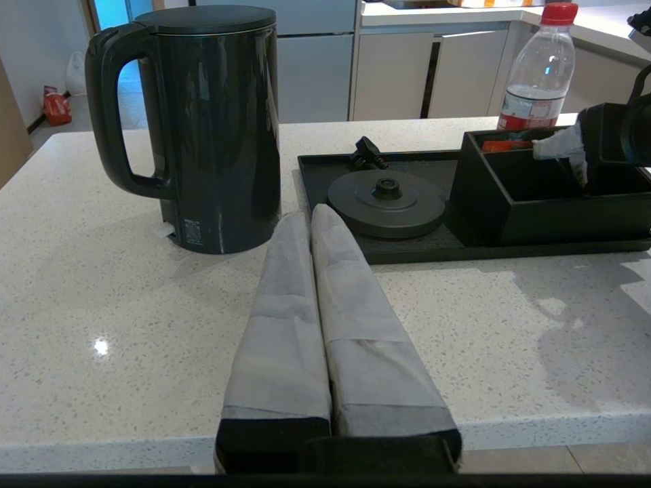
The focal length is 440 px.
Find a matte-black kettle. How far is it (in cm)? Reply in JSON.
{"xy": [202, 48], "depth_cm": 36.0}
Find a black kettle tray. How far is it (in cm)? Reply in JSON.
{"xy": [452, 242], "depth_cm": 48.4}
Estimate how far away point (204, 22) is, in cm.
36.7
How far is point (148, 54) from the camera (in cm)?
37.0
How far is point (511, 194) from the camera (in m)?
0.515
